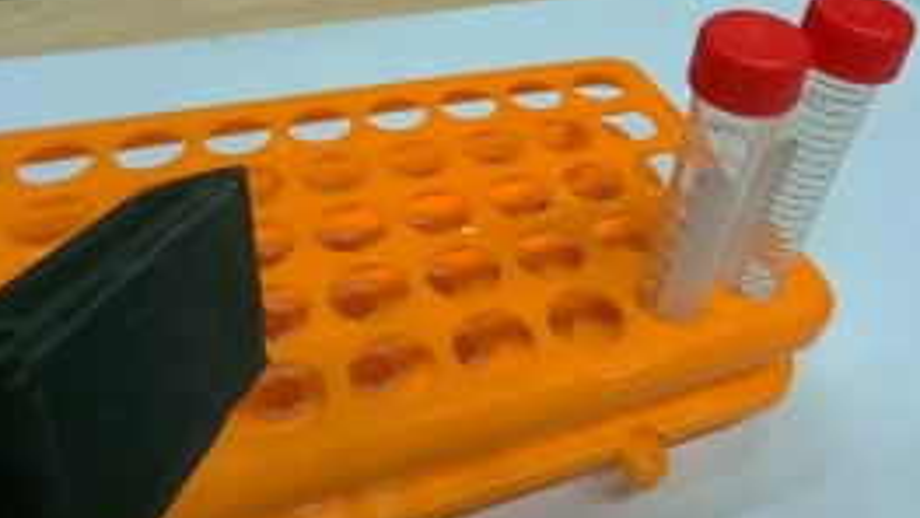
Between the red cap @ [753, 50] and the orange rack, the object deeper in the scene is the orange rack.
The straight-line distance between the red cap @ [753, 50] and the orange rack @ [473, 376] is 8.7 cm.
